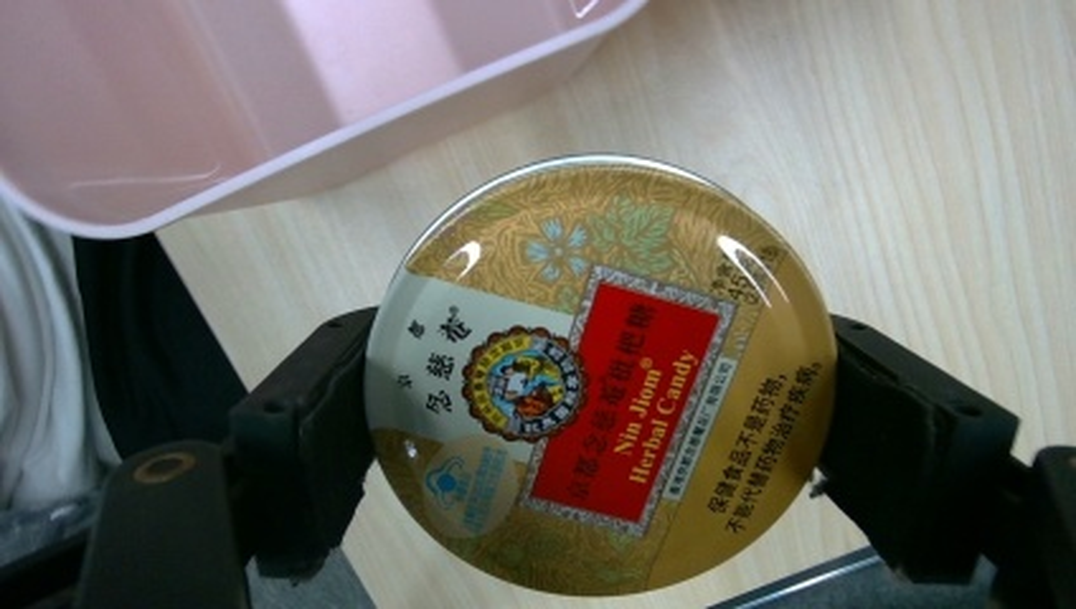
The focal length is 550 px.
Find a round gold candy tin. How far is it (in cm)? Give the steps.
Pixel: (602, 356)
Edge pixels: (366, 376), (833, 376)
Apparent size = 833 − 366 = 467 px
True size ≈ 6.2 cm
Depth = focal length × true size ÷ apparent size = 550 × 6.2 ÷ 467 = 7.3 cm
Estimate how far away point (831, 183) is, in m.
0.256
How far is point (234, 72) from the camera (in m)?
0.230
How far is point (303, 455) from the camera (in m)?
0.060
